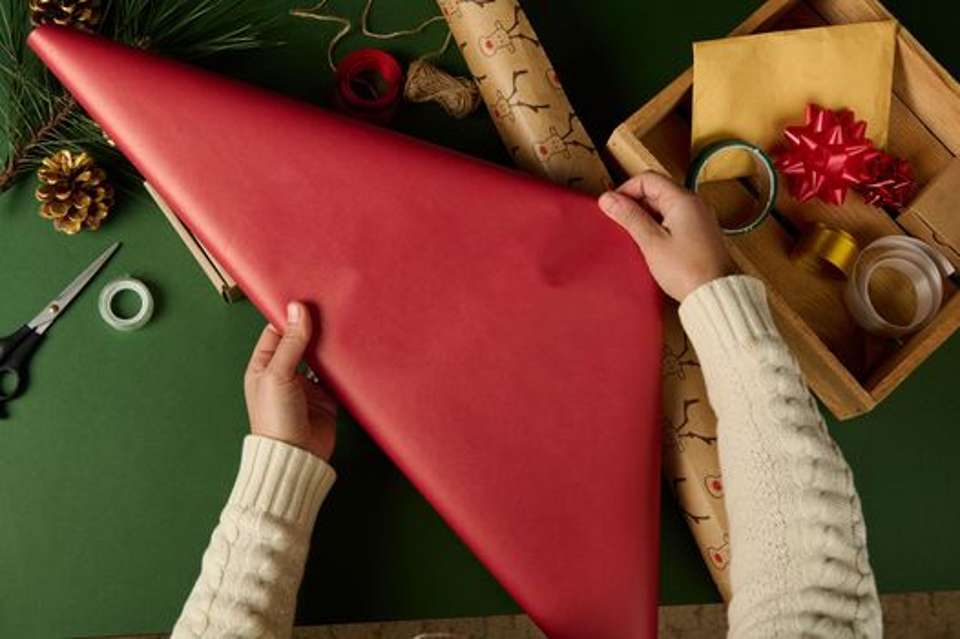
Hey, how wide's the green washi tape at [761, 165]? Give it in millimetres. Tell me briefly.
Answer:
Roughly 86 mm.
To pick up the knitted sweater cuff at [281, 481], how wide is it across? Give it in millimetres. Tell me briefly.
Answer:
I'd say 78 mm.
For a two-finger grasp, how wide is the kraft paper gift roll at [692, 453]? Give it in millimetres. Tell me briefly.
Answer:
roughly 48 mm
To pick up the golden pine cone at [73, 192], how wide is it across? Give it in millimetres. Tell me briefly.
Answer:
Somewhere near 68 mm.
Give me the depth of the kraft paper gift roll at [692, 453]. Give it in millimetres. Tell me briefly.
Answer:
I'd estimate 1048 mm.
